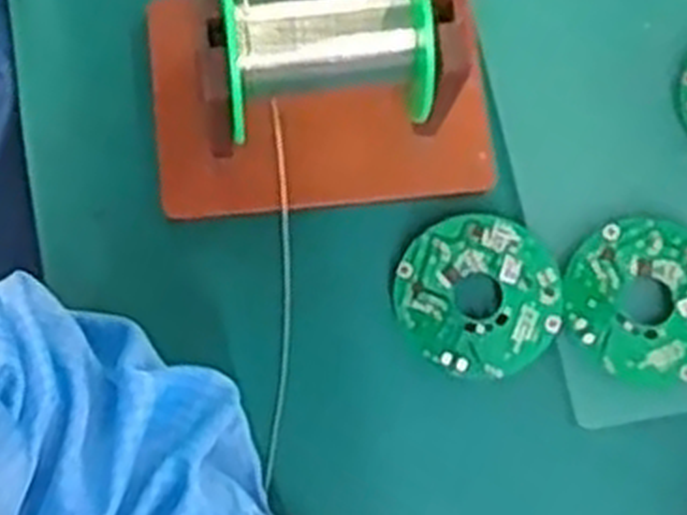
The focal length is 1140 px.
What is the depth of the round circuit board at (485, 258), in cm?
46.2
